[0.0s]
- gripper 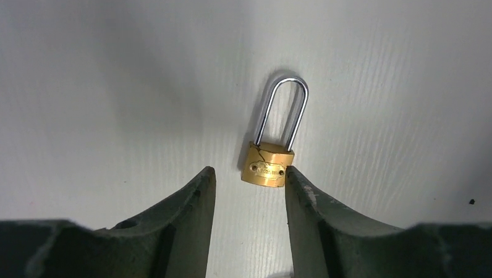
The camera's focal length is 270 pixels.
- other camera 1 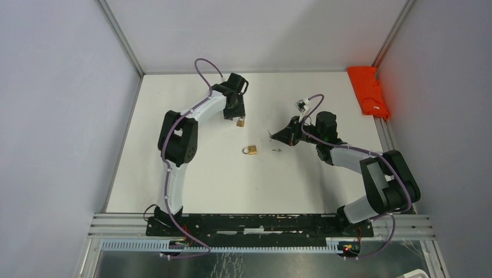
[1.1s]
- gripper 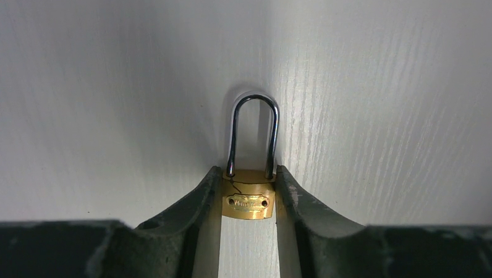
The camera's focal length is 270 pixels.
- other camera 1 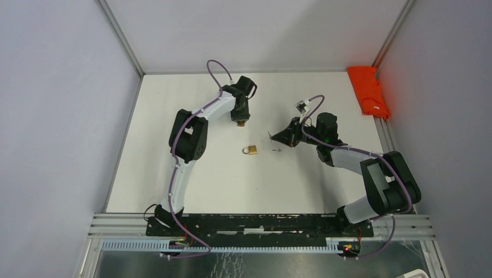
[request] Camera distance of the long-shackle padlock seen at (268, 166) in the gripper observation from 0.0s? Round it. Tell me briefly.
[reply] 17 cm.
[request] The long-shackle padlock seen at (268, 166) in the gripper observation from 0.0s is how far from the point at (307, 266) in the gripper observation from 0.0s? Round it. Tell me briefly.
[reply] Just about 9 cm.
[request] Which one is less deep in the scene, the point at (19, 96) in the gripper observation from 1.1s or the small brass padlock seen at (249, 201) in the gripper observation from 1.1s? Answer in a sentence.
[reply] The small brass padlock seen at (249, 201) in the gripper observation from 1.1s is closest.
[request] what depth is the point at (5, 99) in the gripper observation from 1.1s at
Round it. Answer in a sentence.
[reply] It's about 13 cm away.
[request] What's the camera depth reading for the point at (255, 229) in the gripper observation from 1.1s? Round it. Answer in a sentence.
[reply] It's roughly 7 cm from the lens.
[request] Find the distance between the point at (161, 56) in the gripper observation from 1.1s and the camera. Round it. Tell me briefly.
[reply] 12 cm, roughly.
